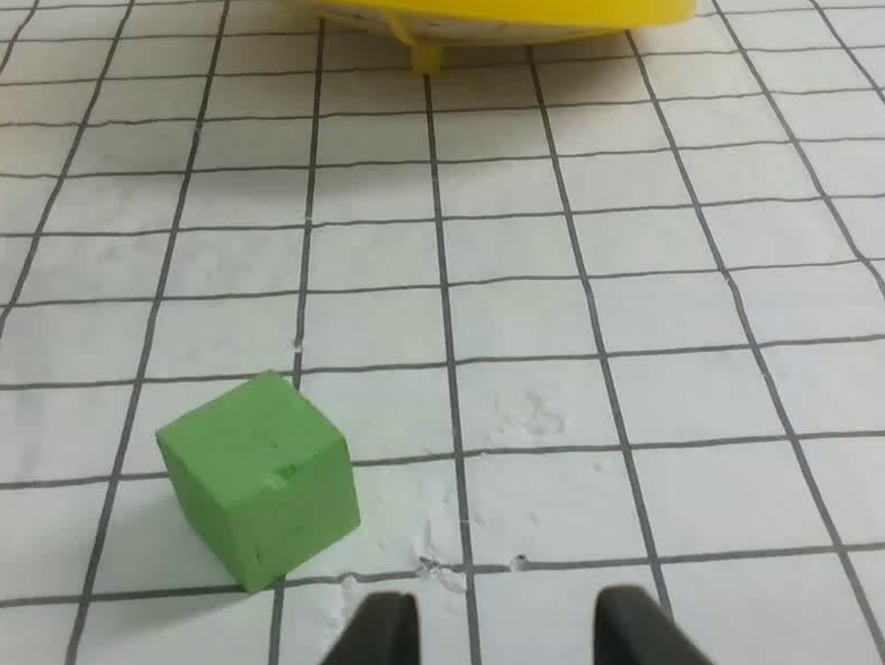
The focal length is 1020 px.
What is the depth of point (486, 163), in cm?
41.3
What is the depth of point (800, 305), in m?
0.344
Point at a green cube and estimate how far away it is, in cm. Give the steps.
Pixel: (256, 451)
Endpoints: (215, 399), (313, 554)
Size in the image = √((313 - 215)² + (554 - 399)²) = 183 px
Actual size ≈ 4.7 cm
Depth = focal length · actual size / size in the image = 1020 · 4.7 / 183 = 26.2 cm
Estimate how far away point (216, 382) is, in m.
0.322
